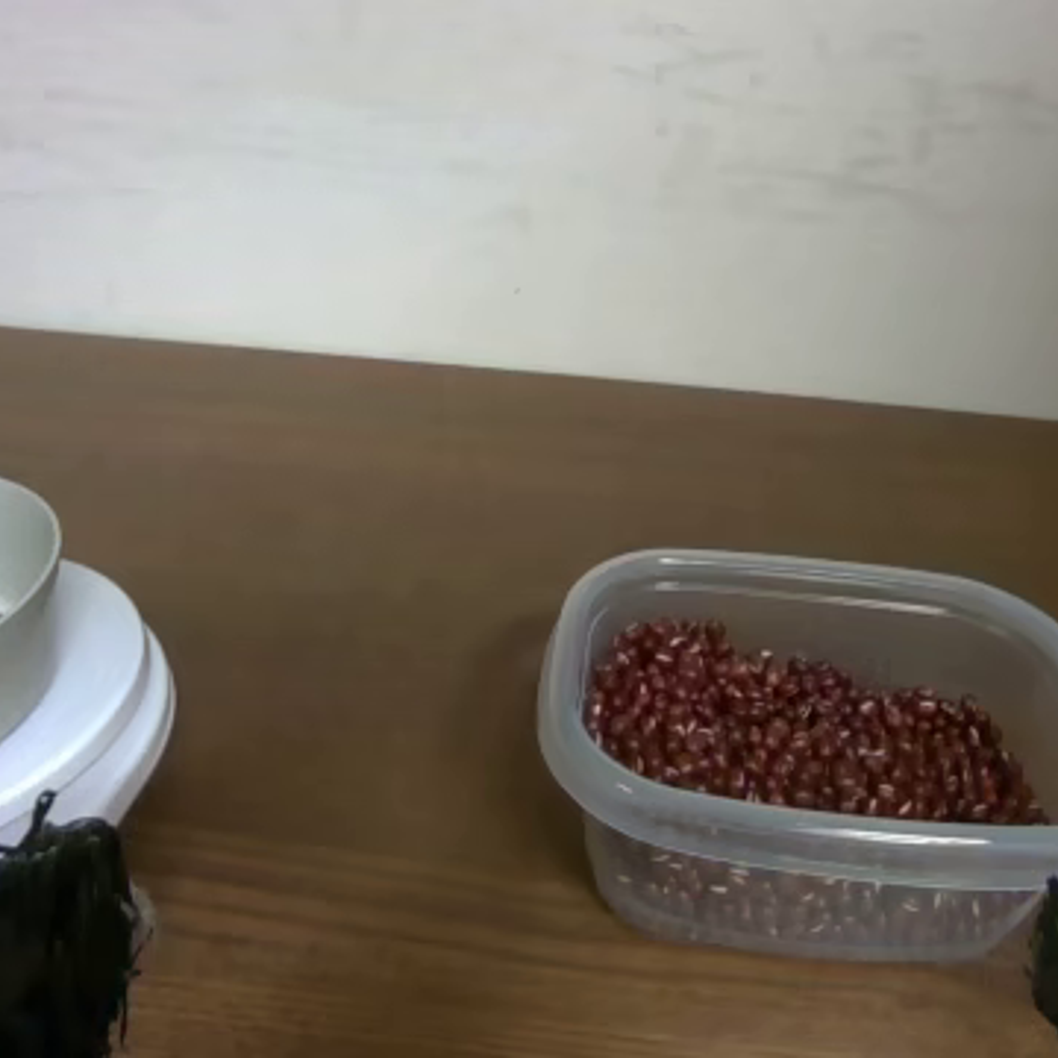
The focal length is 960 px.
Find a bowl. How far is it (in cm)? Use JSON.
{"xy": [730, 871], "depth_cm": 24.6}
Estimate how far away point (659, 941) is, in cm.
27.9
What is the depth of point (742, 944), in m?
0.27
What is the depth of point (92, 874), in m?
0.09
